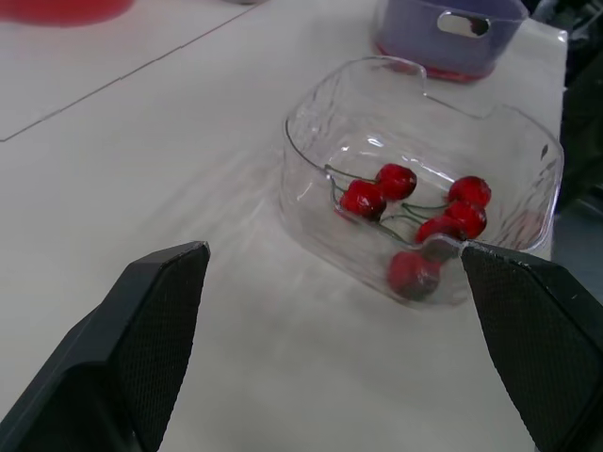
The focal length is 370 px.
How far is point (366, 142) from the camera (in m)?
0.326
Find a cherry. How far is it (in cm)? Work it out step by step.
Location: (397, 181)
Edge pixels: (377, 182), (416, 182)
Apparent size = 416 - 377 = 39 px
Physical size ≈ 3.0 cm
Depth = focal length · physical size / apparent size = 370 · 3.0 / 39 = 28.5 cm
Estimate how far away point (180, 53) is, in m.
0.380
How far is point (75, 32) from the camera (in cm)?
38.0
